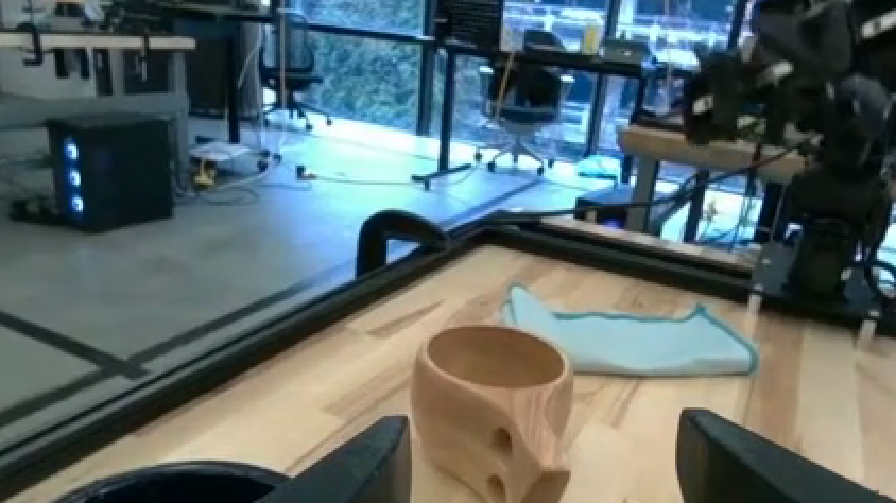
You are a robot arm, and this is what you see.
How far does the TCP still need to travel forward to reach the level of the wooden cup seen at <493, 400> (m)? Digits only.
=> 0.220
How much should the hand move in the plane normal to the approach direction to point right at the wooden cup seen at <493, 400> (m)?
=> 0.003 left, 0.101 down
